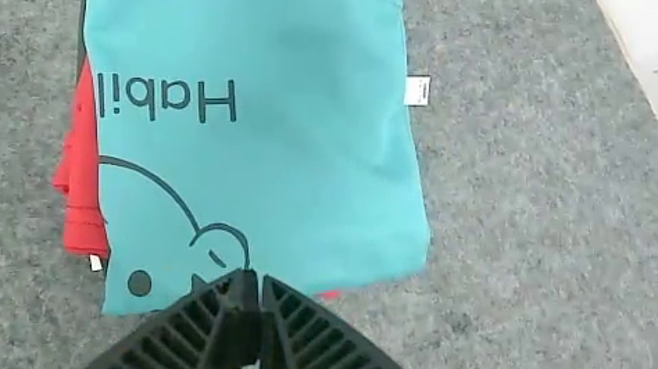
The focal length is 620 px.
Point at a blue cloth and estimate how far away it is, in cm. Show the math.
Location: (247, 49)
Edges: (98, 120), (401, 98)
Size in the image = sqrt((401 - 98)^2 + (120 - 98)^2) = 304 px
Actual size: about 13.6 cm
Distance = focal length * actual size / size in the image = 620 * 13.6 / 304 = 27.7 cm
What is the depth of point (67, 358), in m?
0.304
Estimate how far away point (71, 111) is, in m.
0.323
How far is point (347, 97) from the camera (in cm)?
28.5
